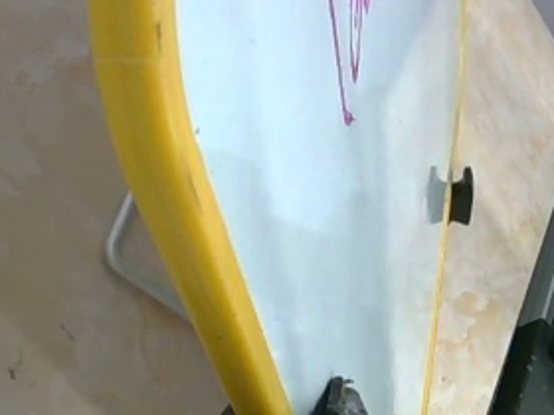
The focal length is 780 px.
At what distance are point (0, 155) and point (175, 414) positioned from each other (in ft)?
0.333

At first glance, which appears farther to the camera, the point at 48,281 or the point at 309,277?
the point at 48,281

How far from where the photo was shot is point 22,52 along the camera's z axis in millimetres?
272

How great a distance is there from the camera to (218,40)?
0.081 m

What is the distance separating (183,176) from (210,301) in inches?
0.66

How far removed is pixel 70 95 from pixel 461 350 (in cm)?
24.6

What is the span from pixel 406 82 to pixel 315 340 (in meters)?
0.106

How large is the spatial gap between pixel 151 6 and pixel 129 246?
21.2 cm

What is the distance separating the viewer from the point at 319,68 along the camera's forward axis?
12.3 cm

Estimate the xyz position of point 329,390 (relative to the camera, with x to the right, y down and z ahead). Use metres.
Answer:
(0.010, 0.034, 0.142)

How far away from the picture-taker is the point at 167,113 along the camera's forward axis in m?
0.070

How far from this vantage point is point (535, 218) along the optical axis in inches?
21.61

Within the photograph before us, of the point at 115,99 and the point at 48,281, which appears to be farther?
the point at 48,281

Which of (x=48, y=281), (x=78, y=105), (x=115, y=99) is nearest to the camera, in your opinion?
(x=115, y=99)

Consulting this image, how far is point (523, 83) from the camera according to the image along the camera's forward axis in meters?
0.625

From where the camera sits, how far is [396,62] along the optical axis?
19.6cm

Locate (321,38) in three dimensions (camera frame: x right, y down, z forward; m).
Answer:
(0.007, -0.025, 0.122)

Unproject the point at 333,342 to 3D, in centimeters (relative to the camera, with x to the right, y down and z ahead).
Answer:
(1.1, 2.5, 14.2)

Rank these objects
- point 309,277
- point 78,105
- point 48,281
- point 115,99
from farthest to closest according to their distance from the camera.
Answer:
point 78,105 > point 48,281 > point 309,277 > point 115,99

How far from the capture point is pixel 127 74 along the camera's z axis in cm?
6.7

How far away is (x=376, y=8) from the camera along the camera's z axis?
0.165 meters

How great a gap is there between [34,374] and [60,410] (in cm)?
1.3
